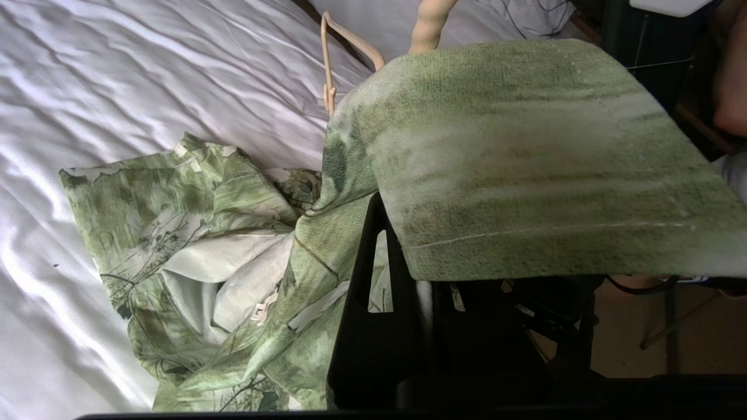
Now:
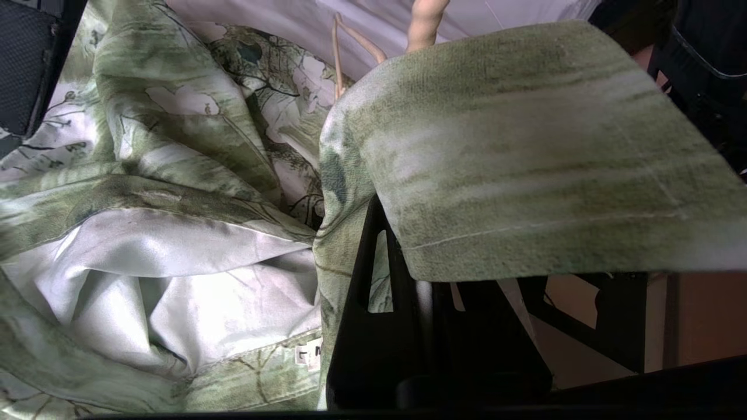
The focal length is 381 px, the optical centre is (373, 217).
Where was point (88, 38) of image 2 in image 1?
[210, 185]
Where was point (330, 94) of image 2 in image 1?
hidden
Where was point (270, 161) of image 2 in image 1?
hidden
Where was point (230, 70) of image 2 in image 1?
[293, 199]
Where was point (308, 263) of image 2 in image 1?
hidden
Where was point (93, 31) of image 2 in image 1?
[214, 181]
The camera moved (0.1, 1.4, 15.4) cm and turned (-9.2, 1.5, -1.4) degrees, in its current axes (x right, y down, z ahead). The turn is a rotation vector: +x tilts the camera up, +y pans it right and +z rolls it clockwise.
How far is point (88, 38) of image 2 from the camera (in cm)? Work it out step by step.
Match in image 1: (210, 185)
Lens distortion: small
With the camera's turn undone = (210, 185) rotated by (9.2, -1.5, 1.4) degrees = (195, 117)
Shift in x = 195 - 88 = 107 px
Pixels from centre = 195 - 373 = -178 px
Depth = (focal length * move right - pixels from centre * move ahead) / shift = (381 * 0.1 - (-178) * 15.4) / 107 = (38.1 - (-2741.2)) / 107 = 2779.3 / 107 = 26.0 cm
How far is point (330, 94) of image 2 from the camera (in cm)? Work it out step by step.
Match in image 1: hidden, so can't triangulate
Depth by eye ~ 34.5 cm
